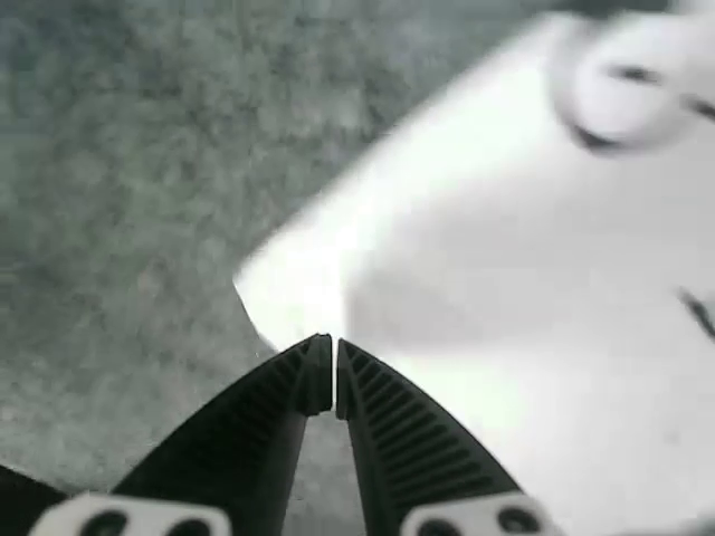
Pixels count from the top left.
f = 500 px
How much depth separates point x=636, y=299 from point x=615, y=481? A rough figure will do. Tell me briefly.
Approximately 5 cm.
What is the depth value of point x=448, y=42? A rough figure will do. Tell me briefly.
I'd say 12 cm.
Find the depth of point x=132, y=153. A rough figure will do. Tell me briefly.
Roughly 14 cm from the viewpoint.
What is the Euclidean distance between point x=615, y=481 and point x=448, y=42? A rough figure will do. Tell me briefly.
The distance is about 18 cm.
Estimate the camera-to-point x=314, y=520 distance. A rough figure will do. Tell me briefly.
It's 25 cm away.
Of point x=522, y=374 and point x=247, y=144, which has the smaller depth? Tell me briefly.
I'd say point x=247, y=144.
